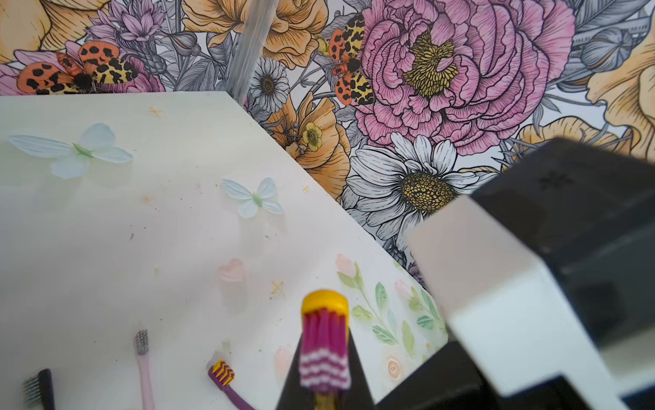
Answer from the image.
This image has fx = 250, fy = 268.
camera distance pixel column 142, row 90 minus pixel column 200, row 276 = 17.9 cm
distance from camera to pixel column 274, row 69 = 60.9 cm
pixel column 96, row 370 range from camera = 22.4 cm
depth of pixel column 558, row 62 = 37.4 cm
line length pixel column 96, row 370 to pixel column 142, row 90 = 47.4 cm
depth of pixel column 445, row 111 = 46.8 cm
